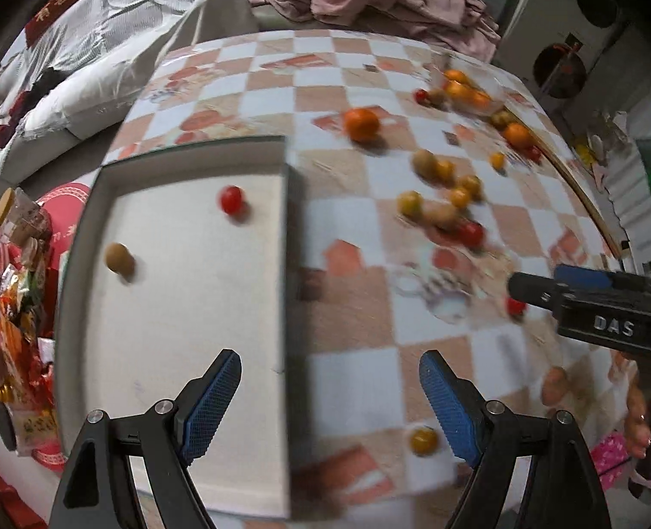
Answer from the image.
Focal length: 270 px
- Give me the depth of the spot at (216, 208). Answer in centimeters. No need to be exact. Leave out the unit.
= 21
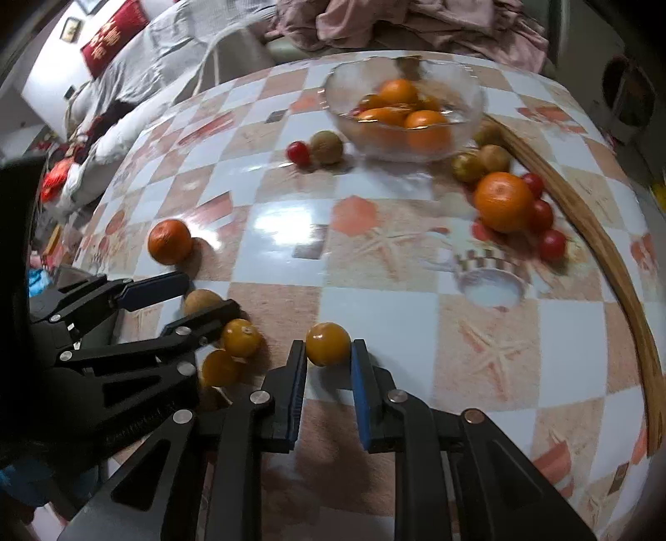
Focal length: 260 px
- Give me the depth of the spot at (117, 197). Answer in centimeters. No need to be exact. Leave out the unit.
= 28
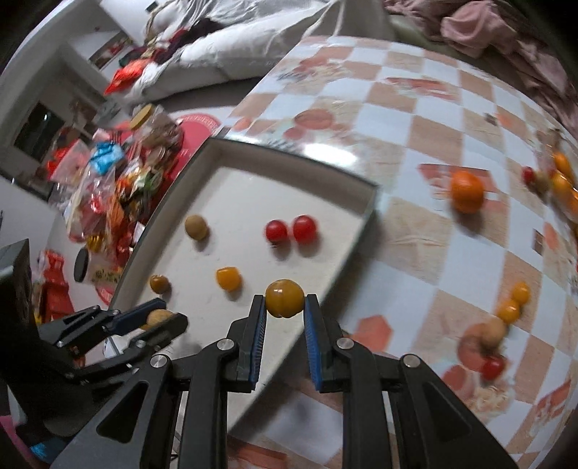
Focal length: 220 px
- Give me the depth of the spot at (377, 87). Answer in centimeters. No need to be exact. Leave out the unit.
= 23
